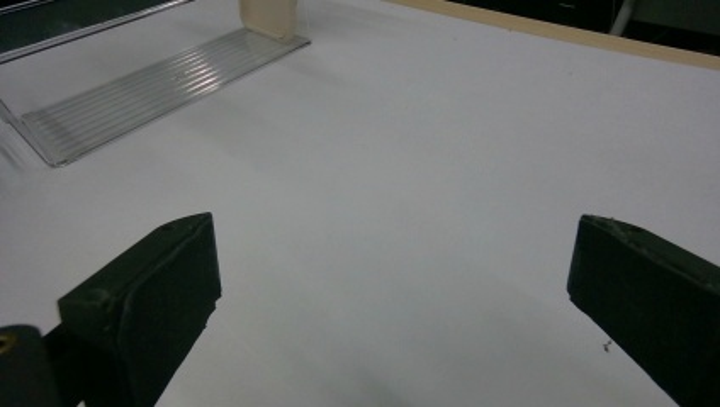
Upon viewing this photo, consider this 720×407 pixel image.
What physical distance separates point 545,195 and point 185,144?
0.241 m

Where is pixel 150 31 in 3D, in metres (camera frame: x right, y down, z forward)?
(-0.237, -0.195, 0.415)

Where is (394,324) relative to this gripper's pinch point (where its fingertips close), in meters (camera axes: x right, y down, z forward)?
(0.007, 0.048, 0.051)

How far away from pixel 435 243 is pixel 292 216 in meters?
0.081

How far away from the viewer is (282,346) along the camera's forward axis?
15.9 centimetres

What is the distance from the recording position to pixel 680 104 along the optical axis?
0.265 meters

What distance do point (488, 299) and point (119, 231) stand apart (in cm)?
20.3

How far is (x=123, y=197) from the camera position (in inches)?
9.03

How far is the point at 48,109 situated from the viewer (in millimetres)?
306

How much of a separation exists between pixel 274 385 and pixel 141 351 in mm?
100

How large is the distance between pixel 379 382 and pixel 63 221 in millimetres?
207

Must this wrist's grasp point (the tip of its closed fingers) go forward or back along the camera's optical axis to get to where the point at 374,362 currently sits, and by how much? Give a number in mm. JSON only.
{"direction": "forward", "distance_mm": 40}

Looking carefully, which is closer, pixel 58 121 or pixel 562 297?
pixel 562 297

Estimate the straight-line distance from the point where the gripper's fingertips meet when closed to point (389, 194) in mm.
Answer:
108

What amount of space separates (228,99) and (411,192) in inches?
7.21

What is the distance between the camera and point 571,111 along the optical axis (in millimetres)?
268

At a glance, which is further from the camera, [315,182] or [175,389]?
[315,182]

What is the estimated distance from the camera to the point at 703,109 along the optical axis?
0.259 m

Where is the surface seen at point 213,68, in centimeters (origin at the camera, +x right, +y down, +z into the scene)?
(-13.7, -12.6, 34.4)

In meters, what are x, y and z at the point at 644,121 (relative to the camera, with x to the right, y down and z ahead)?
(0.198, -0.057, 0.254)

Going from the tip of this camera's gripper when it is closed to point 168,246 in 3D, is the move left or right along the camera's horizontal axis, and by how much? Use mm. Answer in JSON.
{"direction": "left", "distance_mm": 46}

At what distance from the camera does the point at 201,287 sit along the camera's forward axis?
0.079 m

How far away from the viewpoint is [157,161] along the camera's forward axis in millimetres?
252

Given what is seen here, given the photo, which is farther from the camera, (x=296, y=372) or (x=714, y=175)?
(x=714, y=175)

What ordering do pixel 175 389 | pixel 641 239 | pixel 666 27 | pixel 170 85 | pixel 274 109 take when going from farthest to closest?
pixel 666 27
pixel 170 85
pixel 274 109
pixel 175 389
pixel 641 239

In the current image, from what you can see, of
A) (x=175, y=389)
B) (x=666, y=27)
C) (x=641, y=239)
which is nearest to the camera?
(x=641, y=239)

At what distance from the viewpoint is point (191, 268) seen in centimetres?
7.6
